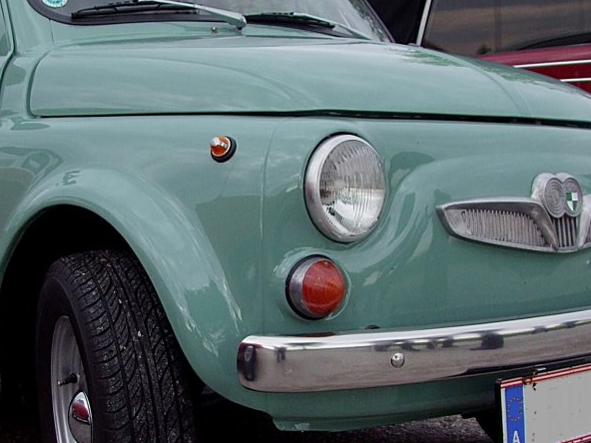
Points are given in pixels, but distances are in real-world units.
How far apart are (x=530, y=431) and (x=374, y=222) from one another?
22.0 inches

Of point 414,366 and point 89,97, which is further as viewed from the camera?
point 89,97

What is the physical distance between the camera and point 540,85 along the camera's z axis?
2603 mm

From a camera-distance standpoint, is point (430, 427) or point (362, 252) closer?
point (362, 252)

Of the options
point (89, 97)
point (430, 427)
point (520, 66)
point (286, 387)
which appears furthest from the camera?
point (520, 66)

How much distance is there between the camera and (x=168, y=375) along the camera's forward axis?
210 cm

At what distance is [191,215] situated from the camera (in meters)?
2.08

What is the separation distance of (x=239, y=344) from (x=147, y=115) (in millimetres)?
618

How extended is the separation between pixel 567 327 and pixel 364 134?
0.59 m

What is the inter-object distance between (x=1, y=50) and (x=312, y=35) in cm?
89

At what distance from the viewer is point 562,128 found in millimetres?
2473

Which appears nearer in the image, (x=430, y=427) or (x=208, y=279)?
(x=208, y=279)

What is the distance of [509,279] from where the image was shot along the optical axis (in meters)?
2.18

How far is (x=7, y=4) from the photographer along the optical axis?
275cm

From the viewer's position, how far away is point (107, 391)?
2.08 meters

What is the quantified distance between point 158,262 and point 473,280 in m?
0.65

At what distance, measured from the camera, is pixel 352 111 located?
214cm

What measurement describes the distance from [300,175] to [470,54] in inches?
147

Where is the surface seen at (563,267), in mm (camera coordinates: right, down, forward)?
(581, 101, 2281)

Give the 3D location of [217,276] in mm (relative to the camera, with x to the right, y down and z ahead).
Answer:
(-155, 109, 2016)

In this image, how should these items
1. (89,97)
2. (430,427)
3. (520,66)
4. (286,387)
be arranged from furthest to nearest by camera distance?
(520,66), (430,427), (89,97), (286,387)

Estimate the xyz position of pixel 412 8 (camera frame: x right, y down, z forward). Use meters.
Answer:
(0.64, -1.18, 5.75)

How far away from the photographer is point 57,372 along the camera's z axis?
7.93 ft
